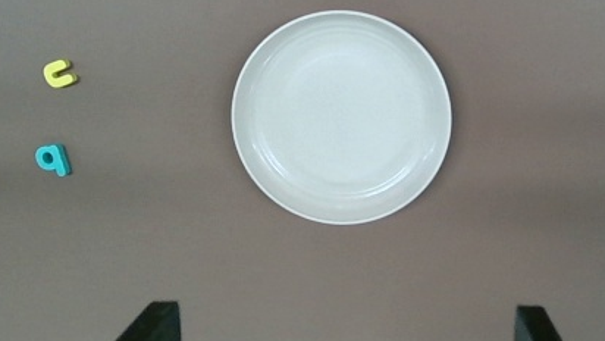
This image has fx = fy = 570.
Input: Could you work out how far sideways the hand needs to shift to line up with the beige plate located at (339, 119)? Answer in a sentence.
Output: To be in line with the beige plate, the fingertips should slide 1.3 inches left.
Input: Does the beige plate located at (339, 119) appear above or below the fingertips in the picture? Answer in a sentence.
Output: In the picture, the beige plate located at (339, 119) is above the fingertips.
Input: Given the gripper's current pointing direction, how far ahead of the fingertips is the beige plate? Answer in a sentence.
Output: Measured along the approach axis, the fingertips are short of the beige plate by 14.8 inches.
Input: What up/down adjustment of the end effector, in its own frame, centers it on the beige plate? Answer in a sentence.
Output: To line the gripper up with the beige plate in its own frame, it must move 0.3 inches up.
